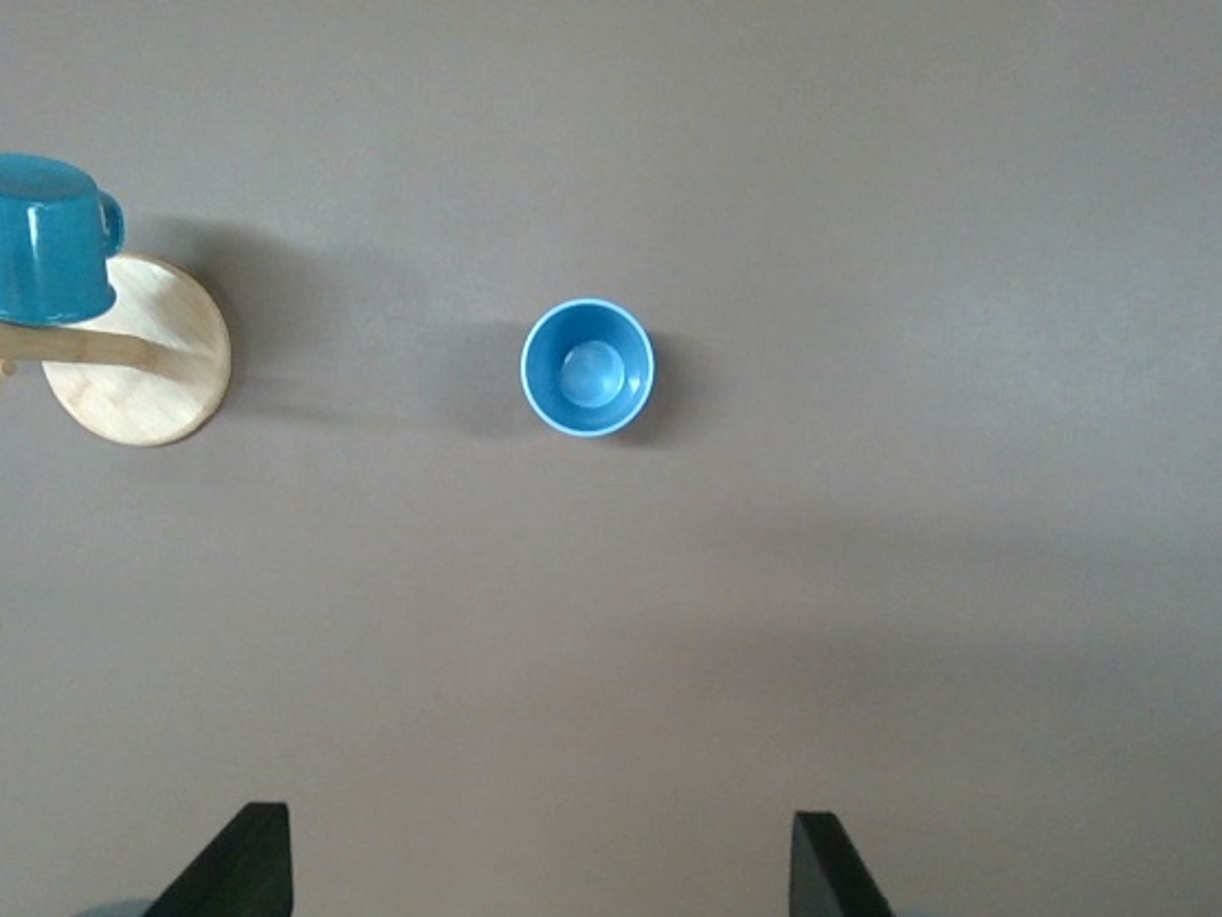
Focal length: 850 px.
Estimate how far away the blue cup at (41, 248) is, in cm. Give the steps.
Real span ≈ 8.7 cm
Edges: (41, 157), (41, 324)
Apparent span = 324 − 157 = 167 px
Depth = focal length × real span ÷ apparent span = 850 × 8.7 ÷ 167 = 44.3 cm
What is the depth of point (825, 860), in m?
0.131
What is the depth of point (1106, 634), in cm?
62.9
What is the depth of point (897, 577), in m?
0.622
